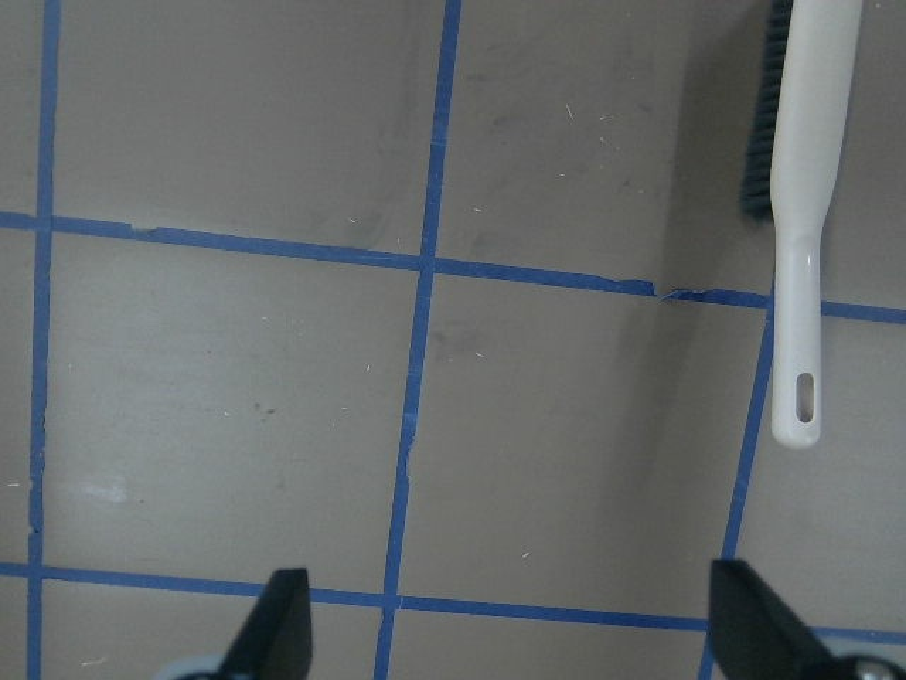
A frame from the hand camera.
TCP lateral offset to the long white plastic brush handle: right by 7 in
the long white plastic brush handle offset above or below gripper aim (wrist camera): up by 8 in
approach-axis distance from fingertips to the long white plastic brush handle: 9 in
